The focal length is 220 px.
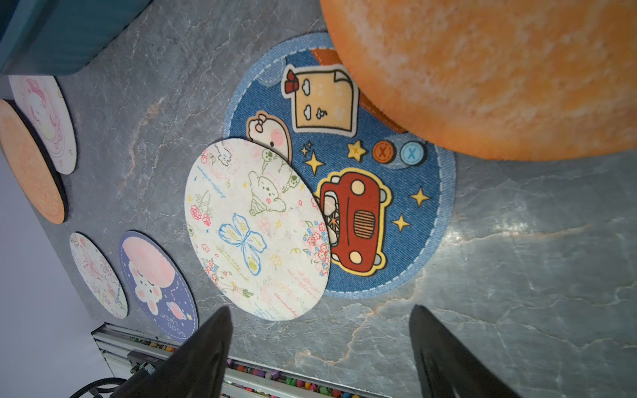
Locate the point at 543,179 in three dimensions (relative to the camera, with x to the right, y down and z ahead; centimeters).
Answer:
(11.2, -0.7, 11.1)

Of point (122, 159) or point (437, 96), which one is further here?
point (122, 159)

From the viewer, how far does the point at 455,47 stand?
10.6 cm

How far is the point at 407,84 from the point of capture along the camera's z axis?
0.12 metres

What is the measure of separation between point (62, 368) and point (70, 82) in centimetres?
66.7

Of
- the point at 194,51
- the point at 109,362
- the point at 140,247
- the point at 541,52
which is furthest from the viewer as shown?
the point at 109,362

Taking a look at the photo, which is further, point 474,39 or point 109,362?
point 109,362

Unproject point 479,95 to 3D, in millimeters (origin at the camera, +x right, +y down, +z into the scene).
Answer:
(77, -45, 107)

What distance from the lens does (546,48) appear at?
9.4 centimetres

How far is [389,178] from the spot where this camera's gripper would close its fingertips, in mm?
88

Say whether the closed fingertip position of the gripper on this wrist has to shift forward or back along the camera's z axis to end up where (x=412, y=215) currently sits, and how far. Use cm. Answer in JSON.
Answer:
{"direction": "forward", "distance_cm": 4.6}

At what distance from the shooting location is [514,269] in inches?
4.99

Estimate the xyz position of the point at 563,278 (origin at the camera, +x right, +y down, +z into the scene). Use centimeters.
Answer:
(13.1, 4.1, 11.8)

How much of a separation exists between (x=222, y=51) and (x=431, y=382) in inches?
8.49

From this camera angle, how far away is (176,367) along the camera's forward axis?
0.07 m

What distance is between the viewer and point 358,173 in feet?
0.48

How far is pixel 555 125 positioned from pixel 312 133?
12.3cm

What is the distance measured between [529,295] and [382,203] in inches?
3.70

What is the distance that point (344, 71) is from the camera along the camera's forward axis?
0.14m

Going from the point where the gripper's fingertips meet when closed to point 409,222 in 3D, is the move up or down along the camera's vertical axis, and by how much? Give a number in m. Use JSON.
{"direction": "up", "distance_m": 0.034}

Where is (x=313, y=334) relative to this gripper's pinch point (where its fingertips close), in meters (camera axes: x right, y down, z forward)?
(-0.006, 0.074, 0.119)

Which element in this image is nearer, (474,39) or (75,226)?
(474,39)

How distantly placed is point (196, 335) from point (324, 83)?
0.451 ft

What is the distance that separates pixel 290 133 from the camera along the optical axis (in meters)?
0.16

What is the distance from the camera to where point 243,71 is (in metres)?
0.16

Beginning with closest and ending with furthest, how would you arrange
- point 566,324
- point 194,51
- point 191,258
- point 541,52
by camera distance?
point 541,52 → point 566,324 → point 194,51 → point 191,258

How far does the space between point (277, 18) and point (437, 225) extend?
158 mm
